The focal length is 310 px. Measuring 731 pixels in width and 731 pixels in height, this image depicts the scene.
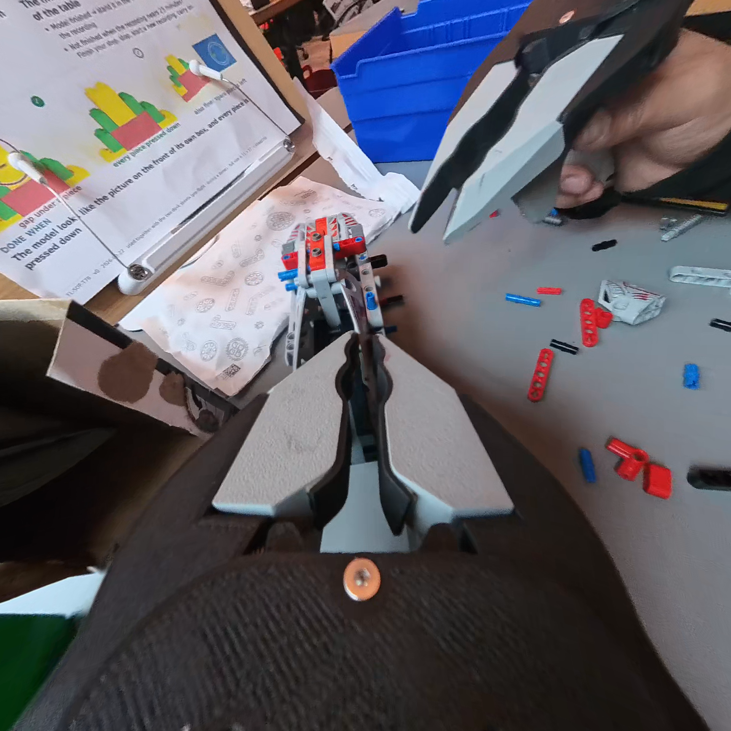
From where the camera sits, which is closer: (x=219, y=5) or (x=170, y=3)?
(x=170, y=3)

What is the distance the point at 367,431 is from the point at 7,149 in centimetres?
29.3

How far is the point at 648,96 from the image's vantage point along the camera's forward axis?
0.150 metres

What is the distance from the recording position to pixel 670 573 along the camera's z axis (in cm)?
13.3

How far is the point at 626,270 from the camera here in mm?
224

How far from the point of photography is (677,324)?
19.3 centimetres

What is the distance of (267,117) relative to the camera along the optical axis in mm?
287

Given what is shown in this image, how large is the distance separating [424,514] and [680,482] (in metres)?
0.165

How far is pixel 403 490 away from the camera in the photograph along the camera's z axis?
6.9cm

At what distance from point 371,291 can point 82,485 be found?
25.2cm

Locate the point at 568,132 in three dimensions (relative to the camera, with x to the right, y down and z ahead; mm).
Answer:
(91, -104, 138)

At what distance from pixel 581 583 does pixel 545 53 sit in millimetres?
236

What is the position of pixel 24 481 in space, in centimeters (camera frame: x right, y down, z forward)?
(-21.8, 7.4, 19.6)

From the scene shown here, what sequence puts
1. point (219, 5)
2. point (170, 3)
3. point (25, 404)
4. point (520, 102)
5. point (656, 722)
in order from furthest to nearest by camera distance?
point (219, 5), point (170, 3), point (25, 404), point (520, 102), point (656, 722)

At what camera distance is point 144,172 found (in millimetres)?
241

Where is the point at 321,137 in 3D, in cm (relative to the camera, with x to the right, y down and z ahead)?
(-5.6, -28.9, 38.8)

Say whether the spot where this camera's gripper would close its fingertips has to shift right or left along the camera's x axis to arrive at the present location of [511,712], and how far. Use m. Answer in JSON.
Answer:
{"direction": "right", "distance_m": 0.018}

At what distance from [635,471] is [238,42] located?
0.459 m

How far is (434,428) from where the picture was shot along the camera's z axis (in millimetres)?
84

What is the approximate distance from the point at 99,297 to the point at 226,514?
0.248 meters

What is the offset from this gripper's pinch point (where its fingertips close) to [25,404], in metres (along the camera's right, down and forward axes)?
(-0.220, 0.040, 0.046)

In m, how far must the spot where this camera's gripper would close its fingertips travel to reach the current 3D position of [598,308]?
0.169

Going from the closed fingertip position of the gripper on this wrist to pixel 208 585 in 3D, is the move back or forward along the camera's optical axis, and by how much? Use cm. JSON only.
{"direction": "back", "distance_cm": 10.3}

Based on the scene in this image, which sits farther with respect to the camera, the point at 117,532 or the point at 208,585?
the point at 117,532

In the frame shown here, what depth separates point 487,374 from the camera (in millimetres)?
204

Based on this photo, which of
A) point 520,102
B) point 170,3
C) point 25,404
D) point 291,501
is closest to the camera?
point 291,501

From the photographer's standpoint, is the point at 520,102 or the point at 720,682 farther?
the point at 520,102
